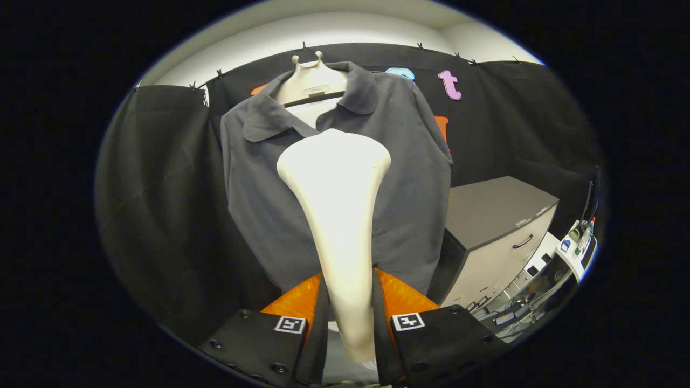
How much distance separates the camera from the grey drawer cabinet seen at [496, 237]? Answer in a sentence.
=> Looking through the camera, the grey drawer cabinet seen at [496, 237] is about 33.0 cm away.
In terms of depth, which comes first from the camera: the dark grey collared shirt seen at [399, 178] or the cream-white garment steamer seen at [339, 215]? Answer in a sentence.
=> Comparing how far the dark grey collared shirt seen at [399, 178] and the cream-white garment steamer seen at [339, 215] are from the camera, the nearer is the cream-white garment steamer.
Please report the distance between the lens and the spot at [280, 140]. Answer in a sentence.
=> From the viewpoint of this photo, the spot at [280, 140] is 28.5 cm away.
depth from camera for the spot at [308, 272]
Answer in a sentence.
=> The spot at [308, 272] has a depth from the camera of 37.4 cm.
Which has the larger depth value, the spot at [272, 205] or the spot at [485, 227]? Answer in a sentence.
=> Of the spot at [272, 205] and the spot at [485, 227], the one farther from the camera is the spot at [485, 227].
